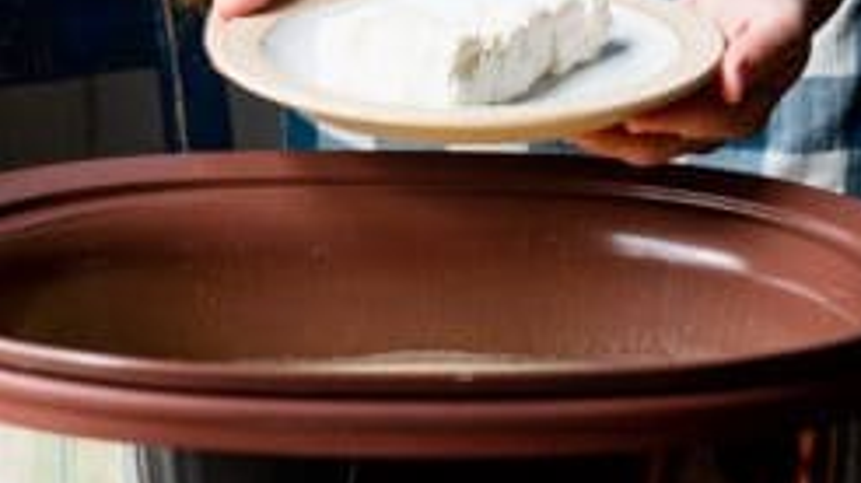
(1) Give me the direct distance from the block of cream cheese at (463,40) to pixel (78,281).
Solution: About 0.6 feet, straight-line.
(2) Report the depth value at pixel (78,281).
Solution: Pixel (78,281) sits about 4.0 feet away.
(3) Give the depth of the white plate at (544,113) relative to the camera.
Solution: 4.0 feet, roughly.
